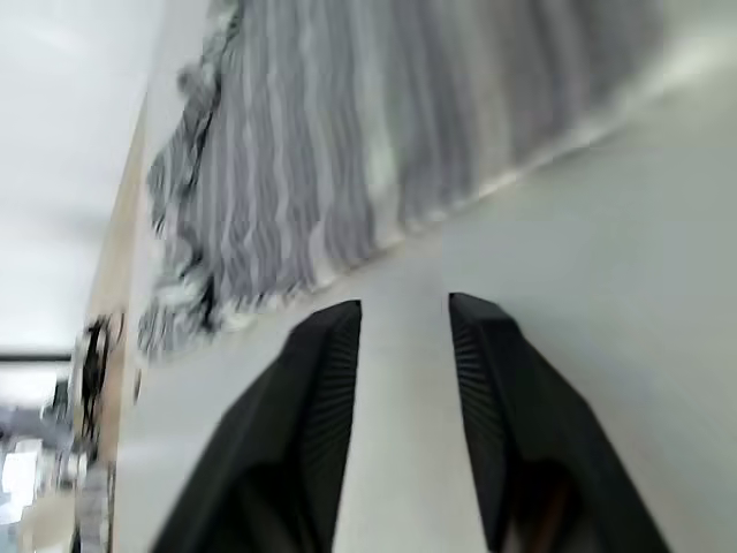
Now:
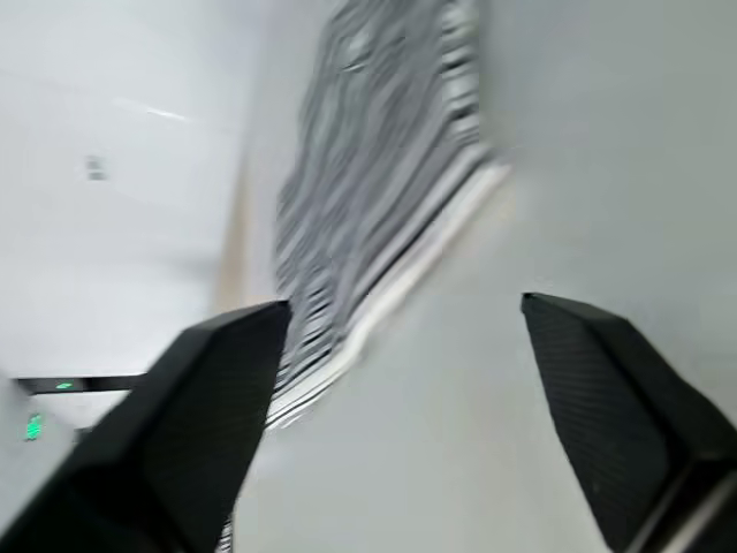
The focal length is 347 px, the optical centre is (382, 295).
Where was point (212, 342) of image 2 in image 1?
on the gripper
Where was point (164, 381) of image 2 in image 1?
on the gripper
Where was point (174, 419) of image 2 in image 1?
on the gripper
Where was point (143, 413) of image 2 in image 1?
on the gripper
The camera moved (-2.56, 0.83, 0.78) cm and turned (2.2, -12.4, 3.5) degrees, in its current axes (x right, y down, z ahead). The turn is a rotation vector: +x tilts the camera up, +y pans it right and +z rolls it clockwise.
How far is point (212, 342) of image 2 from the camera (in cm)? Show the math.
In image 1: it moves with the camera, so can't triangulate
Estimated depth ≈ 6.5 cm
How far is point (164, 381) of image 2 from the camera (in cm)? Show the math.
In image 1: it moves with the camera, so can't triangulate
Estimated depth ≈ 5.8 cm
